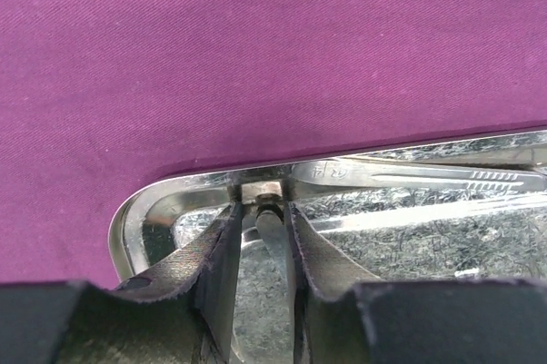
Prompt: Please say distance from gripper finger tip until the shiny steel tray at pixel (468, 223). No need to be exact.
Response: That's about 9 cm.

